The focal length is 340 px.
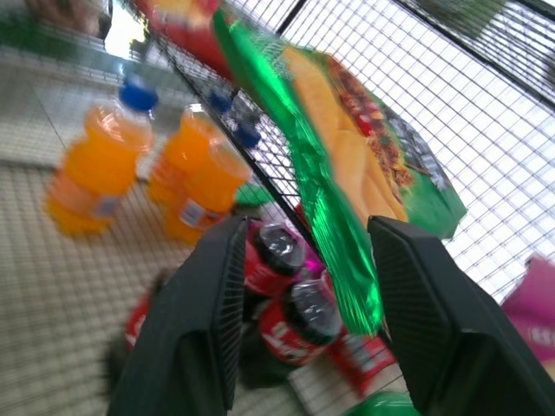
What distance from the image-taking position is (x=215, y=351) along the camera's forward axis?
62mm

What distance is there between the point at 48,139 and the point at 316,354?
0.408m

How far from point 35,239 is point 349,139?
30.9cm

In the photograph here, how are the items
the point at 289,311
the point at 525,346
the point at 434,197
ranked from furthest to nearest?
1. the point at 289,311
2. the point at 434,197
3. the point at 525,346

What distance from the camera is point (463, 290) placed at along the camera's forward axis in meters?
0.065

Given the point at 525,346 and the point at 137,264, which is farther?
the point at 137,264

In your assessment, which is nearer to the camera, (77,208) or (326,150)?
(326,150)

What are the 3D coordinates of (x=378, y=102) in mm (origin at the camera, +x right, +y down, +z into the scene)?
(66, -66, 215)

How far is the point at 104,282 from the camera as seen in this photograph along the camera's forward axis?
1.067ft

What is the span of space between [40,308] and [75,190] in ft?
0.341

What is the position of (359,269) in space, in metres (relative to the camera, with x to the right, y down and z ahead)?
(0.029, 0.021, 0.116)

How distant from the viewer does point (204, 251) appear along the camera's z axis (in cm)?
7.5

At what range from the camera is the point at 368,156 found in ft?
0.521

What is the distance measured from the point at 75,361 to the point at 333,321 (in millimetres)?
204

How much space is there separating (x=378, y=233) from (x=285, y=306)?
0.220 m

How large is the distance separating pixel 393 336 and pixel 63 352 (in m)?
0.271

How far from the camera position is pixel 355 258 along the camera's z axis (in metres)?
0.118

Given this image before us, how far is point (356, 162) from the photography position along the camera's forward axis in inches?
5.69

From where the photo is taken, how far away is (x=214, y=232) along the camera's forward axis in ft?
0.272

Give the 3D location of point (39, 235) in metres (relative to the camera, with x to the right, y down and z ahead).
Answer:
(-0.223, 0.026, 0.322)

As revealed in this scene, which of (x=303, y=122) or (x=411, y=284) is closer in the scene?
(x=411, y=284)

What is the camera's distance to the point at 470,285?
0.066m

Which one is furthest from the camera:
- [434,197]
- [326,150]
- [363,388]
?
[363,388]
